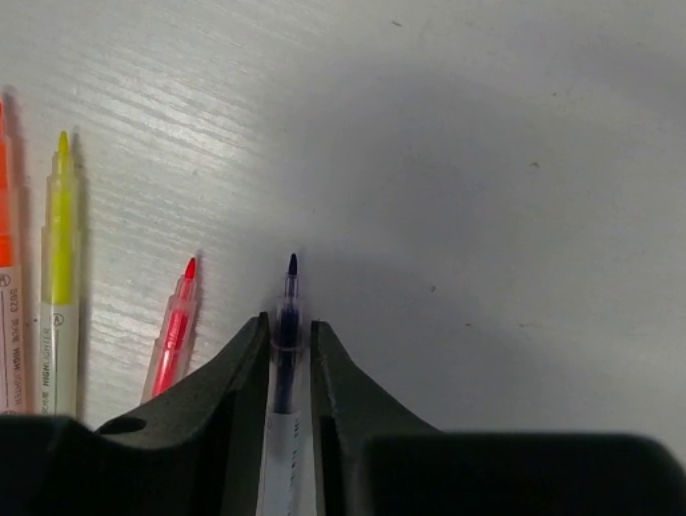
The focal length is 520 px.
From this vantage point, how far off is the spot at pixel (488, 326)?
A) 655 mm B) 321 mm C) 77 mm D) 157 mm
D
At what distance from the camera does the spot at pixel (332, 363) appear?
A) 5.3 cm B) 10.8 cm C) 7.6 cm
B
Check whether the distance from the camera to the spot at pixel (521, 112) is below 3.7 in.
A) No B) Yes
A
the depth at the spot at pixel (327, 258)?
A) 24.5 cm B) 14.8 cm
B
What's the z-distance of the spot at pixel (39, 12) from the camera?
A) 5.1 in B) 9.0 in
A
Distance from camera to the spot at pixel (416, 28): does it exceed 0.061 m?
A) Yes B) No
A
